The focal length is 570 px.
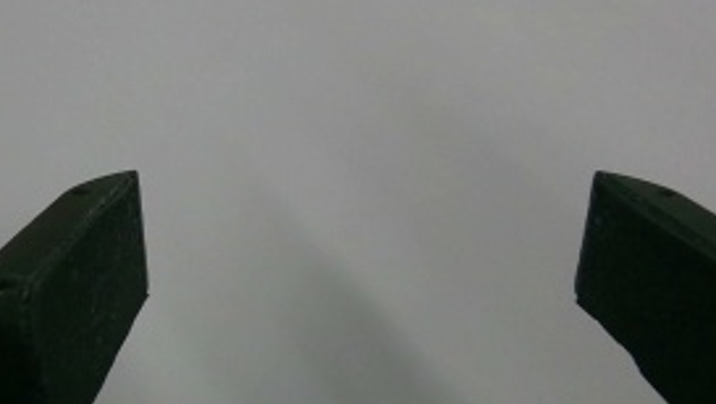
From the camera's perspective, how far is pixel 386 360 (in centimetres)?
15.5

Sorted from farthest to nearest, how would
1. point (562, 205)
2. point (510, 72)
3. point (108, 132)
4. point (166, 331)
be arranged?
point (510, 72), point (562, 205), point (108, 132), point (166, 331)

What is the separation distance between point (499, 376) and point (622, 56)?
14.2 centimetres

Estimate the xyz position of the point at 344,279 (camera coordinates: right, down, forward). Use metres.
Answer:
(-0.004, 0.022, 0.163)

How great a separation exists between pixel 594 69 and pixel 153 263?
0.576ft

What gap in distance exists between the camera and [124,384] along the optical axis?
139 mm

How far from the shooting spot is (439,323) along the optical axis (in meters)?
0.163

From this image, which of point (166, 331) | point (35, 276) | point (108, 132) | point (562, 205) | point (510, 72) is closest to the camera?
point (35, 276)

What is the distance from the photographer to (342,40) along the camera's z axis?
0.206 metres

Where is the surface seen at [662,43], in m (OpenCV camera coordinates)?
(0.124, -0.065, 0.238)

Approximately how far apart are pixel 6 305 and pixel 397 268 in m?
0.119

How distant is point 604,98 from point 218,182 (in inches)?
5.72

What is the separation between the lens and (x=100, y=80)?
0.178 metres

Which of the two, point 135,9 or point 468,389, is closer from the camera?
point 468,389

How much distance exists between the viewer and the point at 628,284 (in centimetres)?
9.1

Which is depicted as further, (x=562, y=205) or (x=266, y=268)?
(x=562, y=205)

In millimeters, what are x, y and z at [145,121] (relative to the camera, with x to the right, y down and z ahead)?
(-67, -25, 174)

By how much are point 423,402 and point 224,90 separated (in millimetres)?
113

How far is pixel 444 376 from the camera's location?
156 mm

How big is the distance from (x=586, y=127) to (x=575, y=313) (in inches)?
2.80

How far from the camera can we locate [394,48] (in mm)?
209

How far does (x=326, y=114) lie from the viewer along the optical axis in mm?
189
